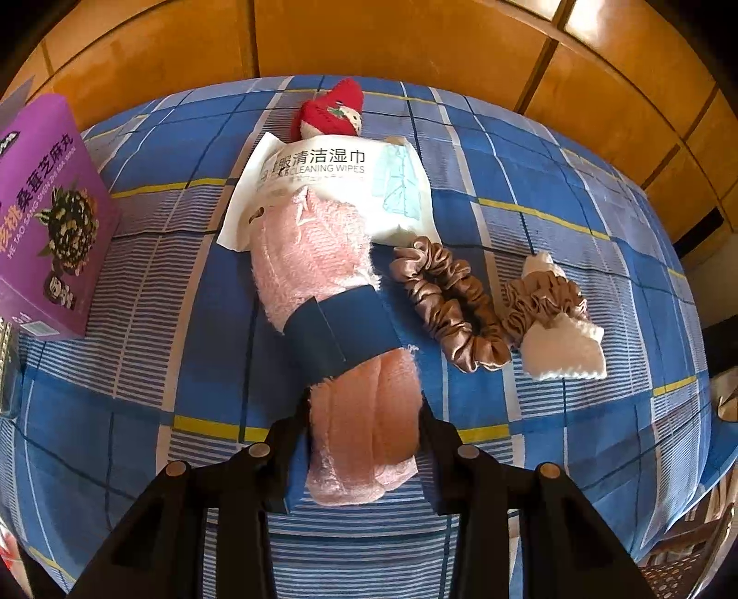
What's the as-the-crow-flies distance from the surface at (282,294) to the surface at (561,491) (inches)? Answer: 4.5
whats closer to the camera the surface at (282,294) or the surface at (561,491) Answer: surface at (561,491)
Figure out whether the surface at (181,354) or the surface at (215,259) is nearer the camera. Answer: surface at (181,354)
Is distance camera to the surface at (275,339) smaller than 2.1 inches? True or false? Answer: False.
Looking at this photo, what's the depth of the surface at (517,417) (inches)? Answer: 4.9
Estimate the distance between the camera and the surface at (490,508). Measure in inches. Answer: 2.1
